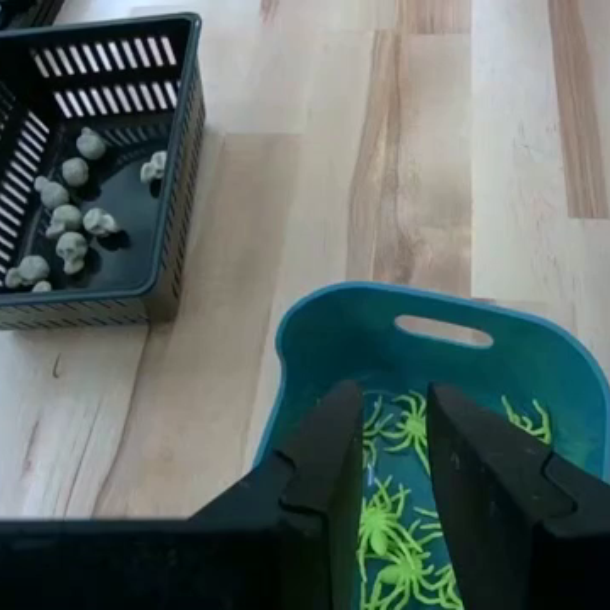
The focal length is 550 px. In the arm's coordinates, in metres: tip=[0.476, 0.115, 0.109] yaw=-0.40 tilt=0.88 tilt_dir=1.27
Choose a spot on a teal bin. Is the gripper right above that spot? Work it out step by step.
Teal bin: at (305, 346)
Going straight down, the gripper lands at: (408, 502)
Error right in the image ≈ -0.031 m
Error up in the image ≈ 0.045 m
Image right, in the arm's axes = (cos(yaw), sin(yaw)) = (cos(-0.40), sin(-0.40)) = (0.921, -0.389)
Image up, in the arm's axes = (-sin(yaw), cos(yaw)) = (0.389, 0.921)
Move = error right · image right + error up · image up = -0.031 · (0.921, -0.389) + 0.045 · (0.389, 0.921) = (-0.011, 0.054) m
New position = tip + move = (0.476, 0.115) + (-0.011, 0.054) = (0.465, 0.169) m
Distance to move = √((-0.011)² + 0.054²) = 0.055 m
Lined up (within 0.02 m)? 0.055 ≥ 0.02, so no
